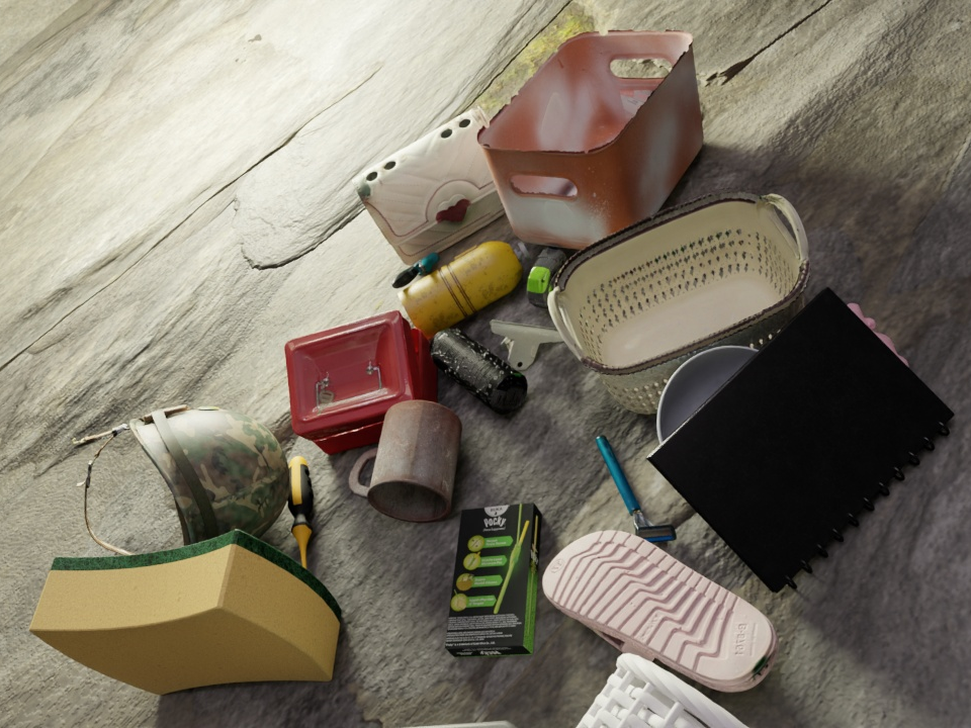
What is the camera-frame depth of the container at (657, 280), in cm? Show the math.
Opposite edges: (576, 357), (799, 217)
Real span parallel to the image plane ≈ 27.0 cm
Span in pixels = √((799 - 576)² + (357 - 217)²) = 263 px
Focal length ≈ 930 px
Depth = focal length × real span / span in pixels = 930 × 27.0 / 263 = 95.5 cm
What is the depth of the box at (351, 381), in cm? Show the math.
Opposite edges: (289, 413), (437, 371)
Real span parallel to the image plane ≈ 18.3 cm
Span in pixels = √((437 - 289)² + (413 - 371)²) = 154 px
Depth = focal length × real span / span in pixels = 930 × 18.3 / 154 = 110.5 cm
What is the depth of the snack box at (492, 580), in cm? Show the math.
Opposite edges: (500, 505), (488, 656)
Real span parallel to the image plane ≈ 15.0 cm
Span in pixels = √((500 - 488)² + (656 - 505)²) = 151 px
Depth = focal length × real span / span in pixels = 930 × 15.0 / 151 = 92.4 cm
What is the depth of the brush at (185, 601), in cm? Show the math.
Opposite edges: (29, 631), (339, 605)
Real span parallel to the image plane ≈ 30.9 cm
Span in pixels = √((339 - 29)² + (631 - 605)²) = 311 px
Depth = focal length × real span / span in pixels = 930 × 30.9 / 311 = 92.4 cm
